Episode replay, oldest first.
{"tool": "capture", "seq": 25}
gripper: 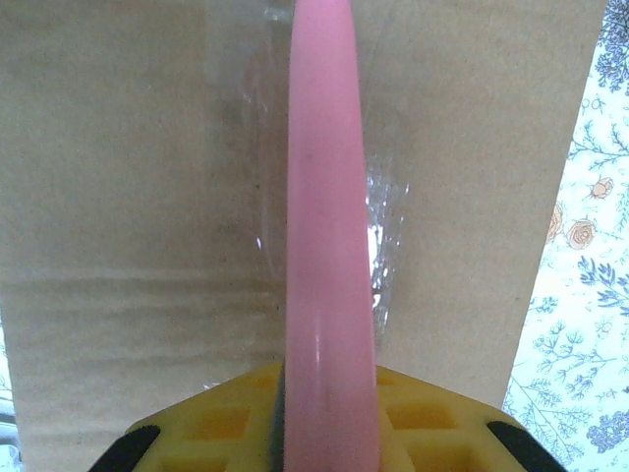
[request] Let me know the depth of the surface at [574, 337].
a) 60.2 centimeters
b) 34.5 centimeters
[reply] b)
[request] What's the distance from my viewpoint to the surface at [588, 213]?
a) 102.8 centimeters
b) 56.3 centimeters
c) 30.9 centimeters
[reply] c)
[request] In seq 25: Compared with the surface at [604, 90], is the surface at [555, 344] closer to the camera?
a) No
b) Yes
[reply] a)
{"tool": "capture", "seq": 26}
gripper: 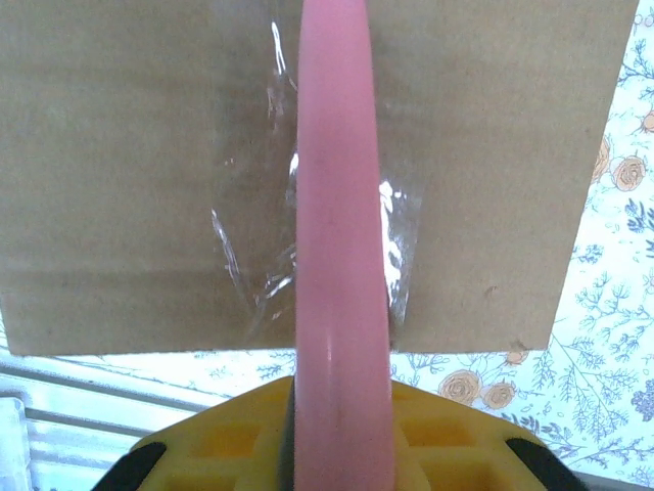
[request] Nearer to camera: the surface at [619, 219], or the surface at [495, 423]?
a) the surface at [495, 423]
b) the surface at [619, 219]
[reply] a)
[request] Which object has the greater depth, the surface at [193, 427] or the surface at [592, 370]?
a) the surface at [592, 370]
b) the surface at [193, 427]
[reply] a)
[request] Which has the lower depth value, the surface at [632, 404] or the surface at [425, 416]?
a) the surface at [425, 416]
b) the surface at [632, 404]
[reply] a)
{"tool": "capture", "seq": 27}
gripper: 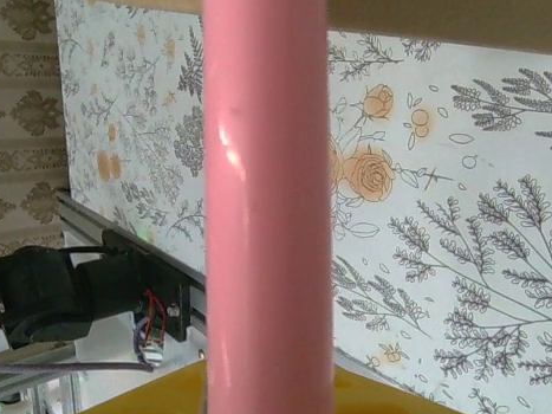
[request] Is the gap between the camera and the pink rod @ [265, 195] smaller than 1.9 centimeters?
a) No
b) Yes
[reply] a)
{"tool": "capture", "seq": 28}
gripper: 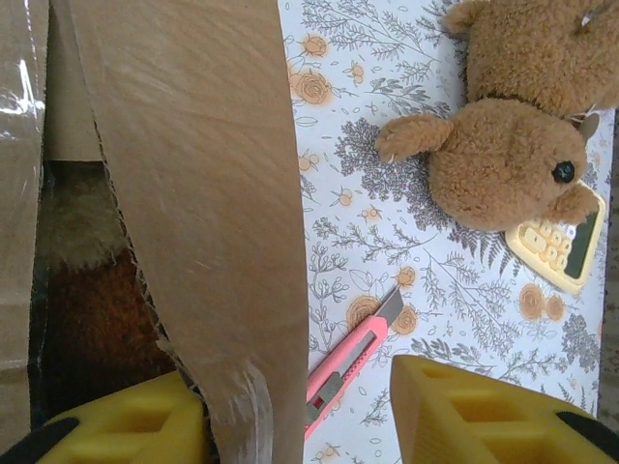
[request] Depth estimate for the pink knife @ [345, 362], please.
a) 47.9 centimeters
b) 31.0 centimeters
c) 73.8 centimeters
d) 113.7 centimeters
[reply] b)
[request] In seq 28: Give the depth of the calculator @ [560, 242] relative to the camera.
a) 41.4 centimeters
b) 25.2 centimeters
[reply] a)
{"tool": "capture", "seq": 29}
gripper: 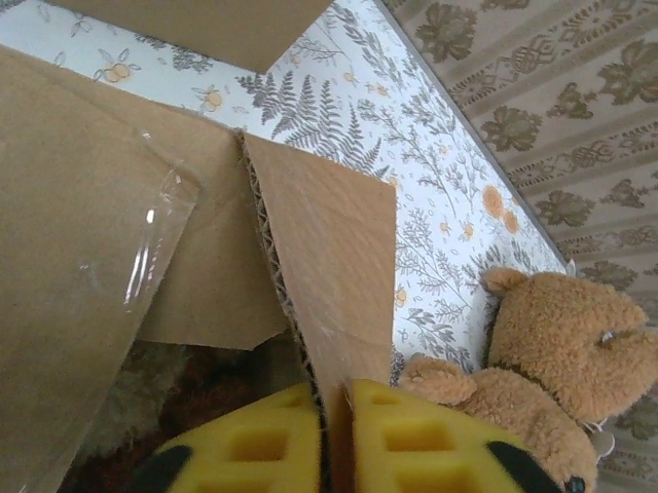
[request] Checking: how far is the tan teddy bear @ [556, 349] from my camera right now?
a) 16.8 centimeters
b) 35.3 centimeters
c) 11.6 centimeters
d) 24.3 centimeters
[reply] b)
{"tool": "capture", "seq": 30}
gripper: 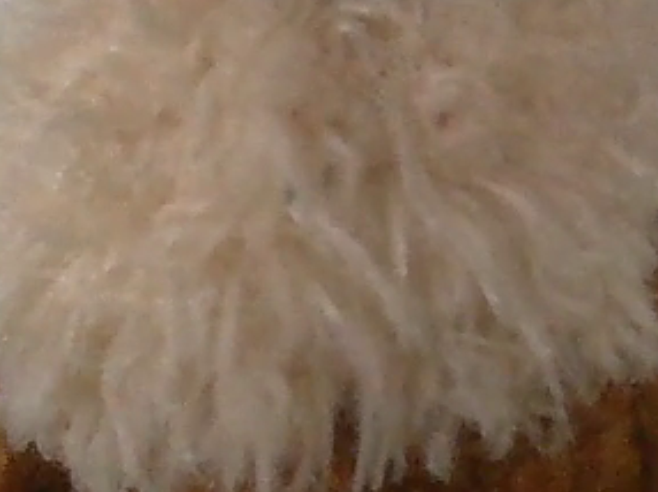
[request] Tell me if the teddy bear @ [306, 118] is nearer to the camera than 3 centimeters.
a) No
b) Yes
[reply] a)
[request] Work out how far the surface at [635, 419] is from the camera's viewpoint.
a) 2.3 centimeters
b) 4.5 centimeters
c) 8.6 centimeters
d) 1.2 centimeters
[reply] c)
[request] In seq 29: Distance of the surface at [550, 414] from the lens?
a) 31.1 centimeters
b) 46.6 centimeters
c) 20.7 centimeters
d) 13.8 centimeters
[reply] a)
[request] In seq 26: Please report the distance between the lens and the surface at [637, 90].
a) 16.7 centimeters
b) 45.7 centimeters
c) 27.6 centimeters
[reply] c)
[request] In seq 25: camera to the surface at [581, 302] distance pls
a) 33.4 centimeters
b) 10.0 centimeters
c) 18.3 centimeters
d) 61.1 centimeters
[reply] a)
